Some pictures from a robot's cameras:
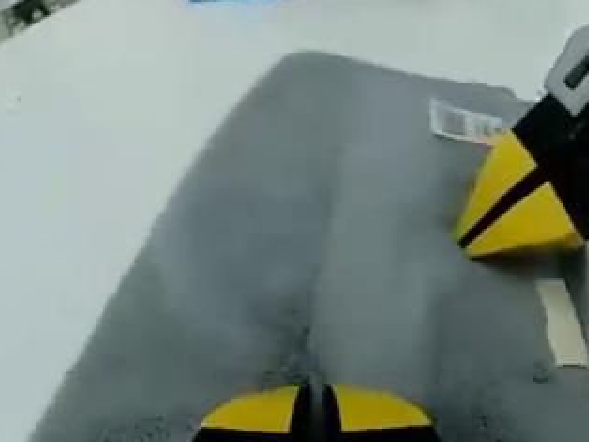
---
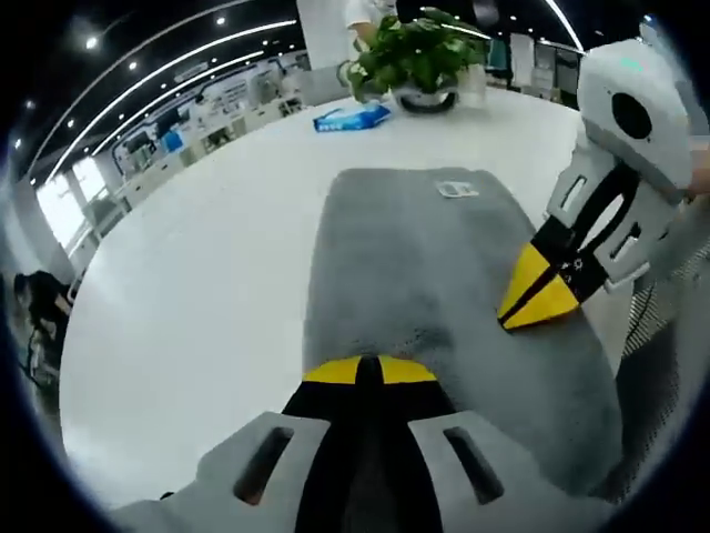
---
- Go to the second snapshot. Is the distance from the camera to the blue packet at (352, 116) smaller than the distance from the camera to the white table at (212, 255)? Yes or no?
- No
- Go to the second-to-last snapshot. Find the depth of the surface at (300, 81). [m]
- 0.252 m
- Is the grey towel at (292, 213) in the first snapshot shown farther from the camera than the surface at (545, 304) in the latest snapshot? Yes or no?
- Yes
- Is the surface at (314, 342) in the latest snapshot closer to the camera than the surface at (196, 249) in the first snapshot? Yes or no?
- Yes
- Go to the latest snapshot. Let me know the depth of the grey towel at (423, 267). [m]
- 0.163 m
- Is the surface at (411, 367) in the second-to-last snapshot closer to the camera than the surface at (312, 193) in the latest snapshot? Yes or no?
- Yes
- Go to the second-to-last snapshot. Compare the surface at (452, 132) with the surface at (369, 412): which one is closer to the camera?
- The surface at (369, 412)
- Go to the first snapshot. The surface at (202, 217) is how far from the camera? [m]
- 0.178 m
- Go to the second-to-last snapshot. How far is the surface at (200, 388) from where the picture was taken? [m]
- 0.127 m
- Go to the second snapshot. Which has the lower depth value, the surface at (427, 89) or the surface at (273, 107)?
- The surface at (427, 89)
